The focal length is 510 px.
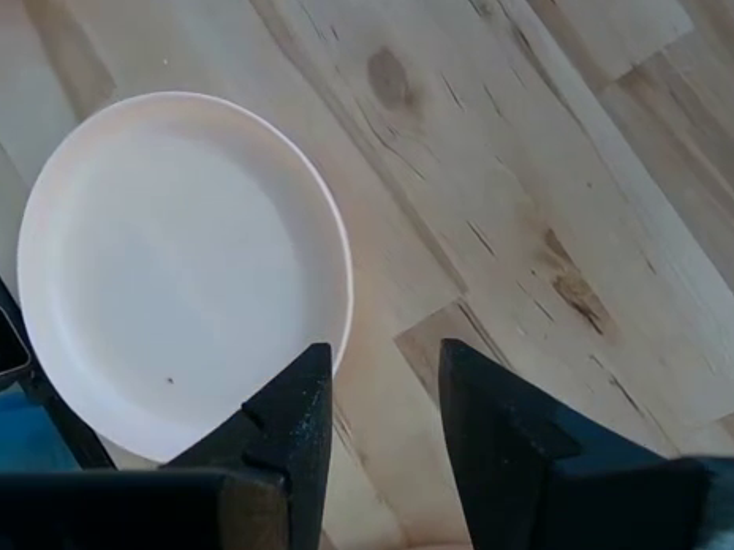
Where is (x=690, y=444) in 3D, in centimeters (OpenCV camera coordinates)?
(13.9, 7.4, 22.8)

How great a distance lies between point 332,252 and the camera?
0.790 feet

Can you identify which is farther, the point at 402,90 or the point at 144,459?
the point at 144,459

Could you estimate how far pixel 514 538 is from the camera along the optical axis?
71mm

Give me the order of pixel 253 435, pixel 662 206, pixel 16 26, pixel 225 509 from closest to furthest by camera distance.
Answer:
pixel 225 509, pixel 253 435, pixel 662 206, pixel 16 26

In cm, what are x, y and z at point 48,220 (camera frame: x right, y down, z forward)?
(-17.5, -3.0, 27.0)

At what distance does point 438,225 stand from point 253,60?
12.3 cm

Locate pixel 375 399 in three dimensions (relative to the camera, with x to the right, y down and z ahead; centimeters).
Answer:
(0.4, 6.2, 25.5)

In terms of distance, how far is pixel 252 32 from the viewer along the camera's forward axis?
250 millimetres

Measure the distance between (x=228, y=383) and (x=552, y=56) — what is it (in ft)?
0.723

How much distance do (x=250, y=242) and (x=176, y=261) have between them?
0.045 metres

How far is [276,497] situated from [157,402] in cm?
25.6

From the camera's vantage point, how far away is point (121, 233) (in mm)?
274

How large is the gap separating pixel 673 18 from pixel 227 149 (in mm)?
203

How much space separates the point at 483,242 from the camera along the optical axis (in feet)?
0.779

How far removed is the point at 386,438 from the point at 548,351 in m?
0.088

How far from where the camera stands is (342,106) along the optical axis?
0.801 ft

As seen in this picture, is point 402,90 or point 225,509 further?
point 402,90

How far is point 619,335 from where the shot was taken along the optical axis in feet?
0.753

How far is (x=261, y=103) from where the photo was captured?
25.2 centimetres

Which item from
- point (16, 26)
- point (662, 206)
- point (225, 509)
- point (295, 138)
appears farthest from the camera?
point (16, 26)

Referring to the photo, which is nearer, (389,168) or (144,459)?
(389,168)

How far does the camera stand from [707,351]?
0.223 meters
